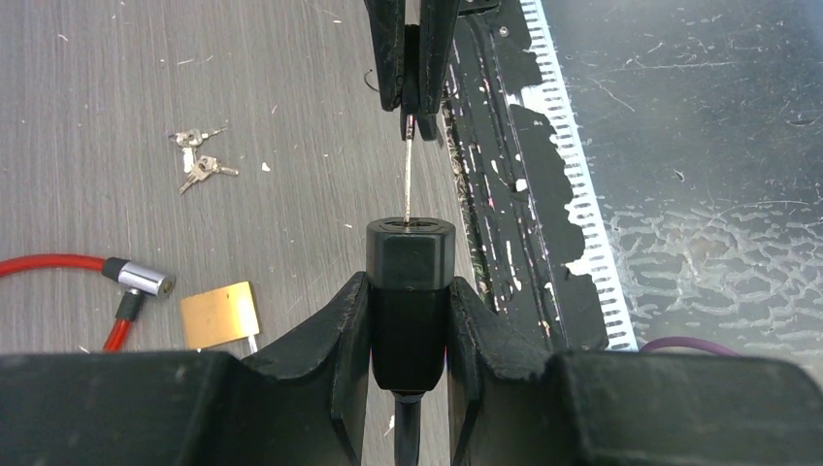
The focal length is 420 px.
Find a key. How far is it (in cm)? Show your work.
Pixel: (201, 169)
Opposite edges: (179, 192), (208, 163)
Size in pixels = sqrt((208 - 179)^2 + (192 - 163)^2) = 41 px
Real size: about 4.1 cm
Distance = focal length * real size / size in pixels = 420 * 4.1 / 41 = 42.0 cm
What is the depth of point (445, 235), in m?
0.118
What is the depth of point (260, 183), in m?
0.428
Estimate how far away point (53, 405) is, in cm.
3.2
